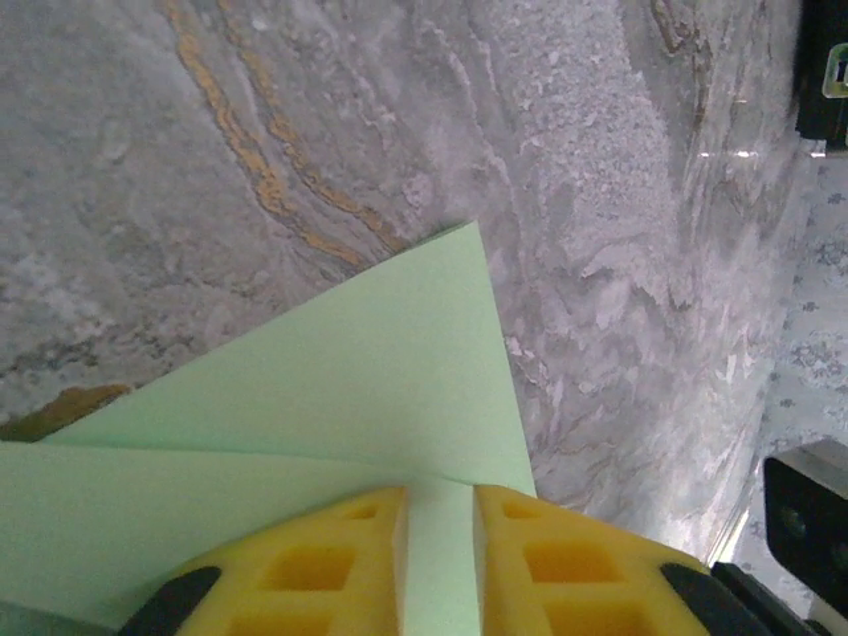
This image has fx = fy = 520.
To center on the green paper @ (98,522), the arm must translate left.
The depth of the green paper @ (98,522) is 5.7 cm.
